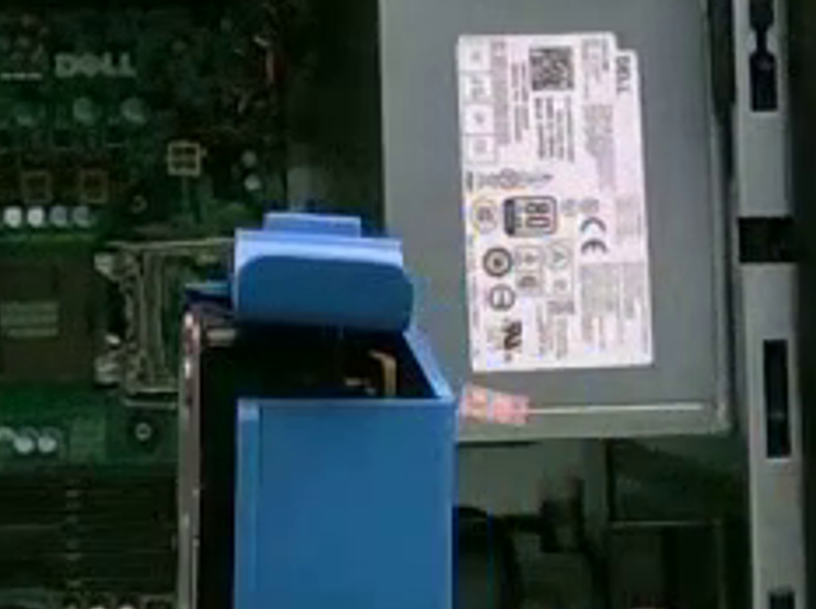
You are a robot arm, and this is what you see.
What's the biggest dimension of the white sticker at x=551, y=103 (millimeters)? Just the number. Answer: 77
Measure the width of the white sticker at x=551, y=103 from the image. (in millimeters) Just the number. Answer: 41
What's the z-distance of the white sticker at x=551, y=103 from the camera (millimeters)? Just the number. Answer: 321
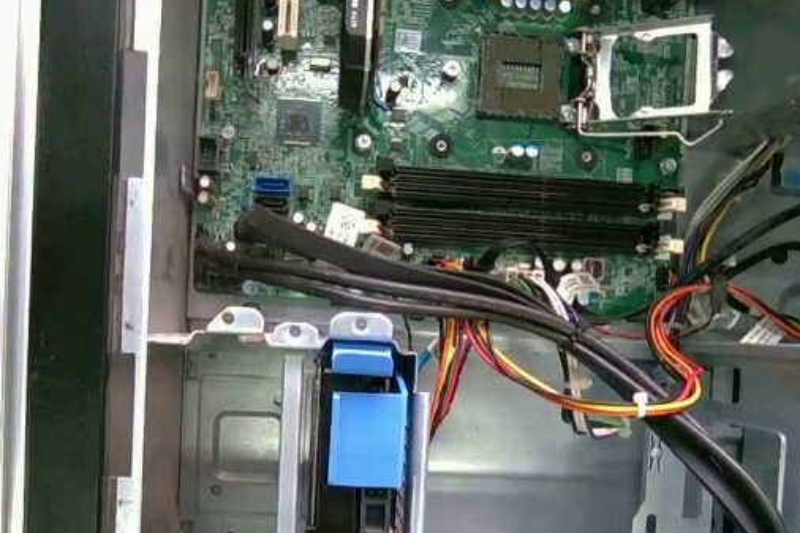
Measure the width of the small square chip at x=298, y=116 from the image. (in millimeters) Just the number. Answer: 21
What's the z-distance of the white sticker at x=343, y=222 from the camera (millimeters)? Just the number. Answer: 242
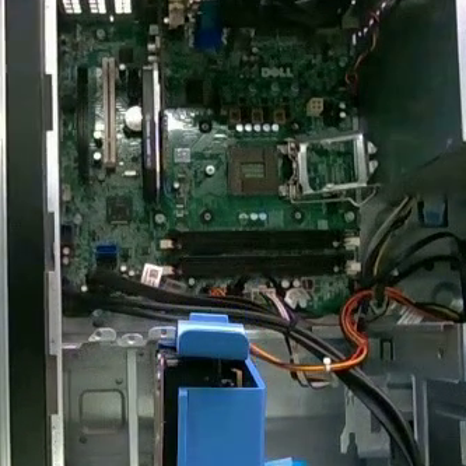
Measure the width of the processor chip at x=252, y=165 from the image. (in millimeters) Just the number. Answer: 40
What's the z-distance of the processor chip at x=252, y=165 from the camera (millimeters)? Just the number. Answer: 453
